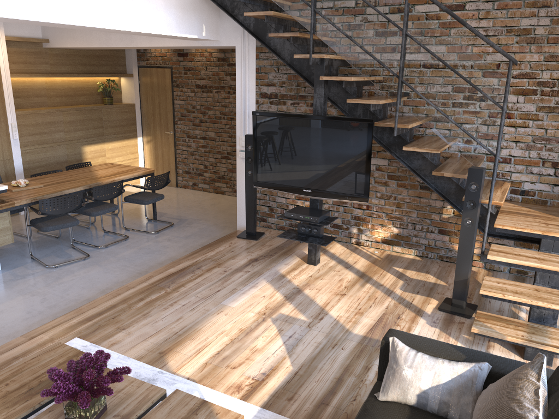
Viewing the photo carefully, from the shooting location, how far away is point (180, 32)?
5.11 metres

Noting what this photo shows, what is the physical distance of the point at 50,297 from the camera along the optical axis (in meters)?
4.59

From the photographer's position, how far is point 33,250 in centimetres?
575

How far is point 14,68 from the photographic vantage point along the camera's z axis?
6.84 meters

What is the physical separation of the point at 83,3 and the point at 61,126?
388 centimetres

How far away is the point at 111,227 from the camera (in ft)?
21.7

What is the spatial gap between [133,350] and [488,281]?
106 inches

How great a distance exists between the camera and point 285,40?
483 centimetres

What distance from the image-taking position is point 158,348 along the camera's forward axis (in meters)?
3.42

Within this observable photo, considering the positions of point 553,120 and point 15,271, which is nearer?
point 553,120

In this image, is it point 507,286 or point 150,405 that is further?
point 507,286

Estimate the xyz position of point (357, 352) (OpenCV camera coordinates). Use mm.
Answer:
(551, 956, 3408)

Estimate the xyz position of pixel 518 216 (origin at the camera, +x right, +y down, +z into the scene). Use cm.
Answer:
(204, -1, 413)

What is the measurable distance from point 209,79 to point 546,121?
5293 mm

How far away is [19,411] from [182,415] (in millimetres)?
757

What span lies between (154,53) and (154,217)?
3.22 m

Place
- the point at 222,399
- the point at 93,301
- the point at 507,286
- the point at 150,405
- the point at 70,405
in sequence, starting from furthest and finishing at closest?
1. the point at 93,301
2. the point at 507,286
3. the point at 222,399
4. the point at 150,405
5. the point at 70,405

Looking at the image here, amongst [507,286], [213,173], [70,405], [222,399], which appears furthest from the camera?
[213,173]

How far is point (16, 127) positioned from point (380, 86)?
533 centimetres

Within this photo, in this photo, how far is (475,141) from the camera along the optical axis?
374cm

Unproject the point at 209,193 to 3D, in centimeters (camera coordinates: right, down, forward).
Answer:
(-123, -42, 854)

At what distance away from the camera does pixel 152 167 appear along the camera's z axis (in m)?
9.07

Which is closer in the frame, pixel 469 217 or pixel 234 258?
pixel 469 217
